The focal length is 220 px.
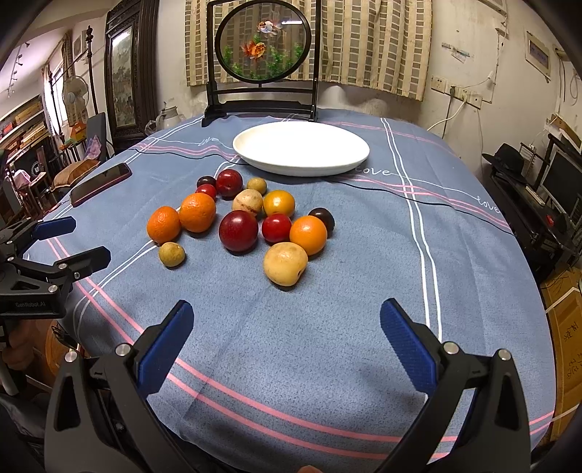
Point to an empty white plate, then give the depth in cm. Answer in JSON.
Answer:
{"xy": [301, 147], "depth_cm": 42.5}

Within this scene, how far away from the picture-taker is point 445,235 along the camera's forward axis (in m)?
0.24

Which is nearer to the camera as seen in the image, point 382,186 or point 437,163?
point 382,186

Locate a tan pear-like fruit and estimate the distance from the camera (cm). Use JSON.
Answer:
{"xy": [286, 263], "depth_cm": 18.4}

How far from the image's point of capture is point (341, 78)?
0.92 metres

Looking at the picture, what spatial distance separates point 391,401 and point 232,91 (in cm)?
79.8

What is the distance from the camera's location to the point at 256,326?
6.50 inches

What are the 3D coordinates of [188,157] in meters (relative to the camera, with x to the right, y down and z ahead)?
(-0.208, -0.167, 0.413)

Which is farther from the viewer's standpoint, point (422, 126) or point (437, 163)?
point (422, 126)

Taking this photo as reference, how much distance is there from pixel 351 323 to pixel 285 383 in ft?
0.24

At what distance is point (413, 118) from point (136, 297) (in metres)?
1.38

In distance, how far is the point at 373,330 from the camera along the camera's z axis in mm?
161

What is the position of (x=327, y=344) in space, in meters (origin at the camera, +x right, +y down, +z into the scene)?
(0.030, 0.081, 0.154)

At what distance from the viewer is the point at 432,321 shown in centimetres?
15.9

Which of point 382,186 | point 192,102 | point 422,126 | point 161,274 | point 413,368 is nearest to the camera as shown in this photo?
point 413,368

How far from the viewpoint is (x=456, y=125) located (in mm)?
887

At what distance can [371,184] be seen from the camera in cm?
32.8

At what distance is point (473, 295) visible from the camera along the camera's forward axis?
174mm

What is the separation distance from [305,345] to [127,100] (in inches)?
77.98
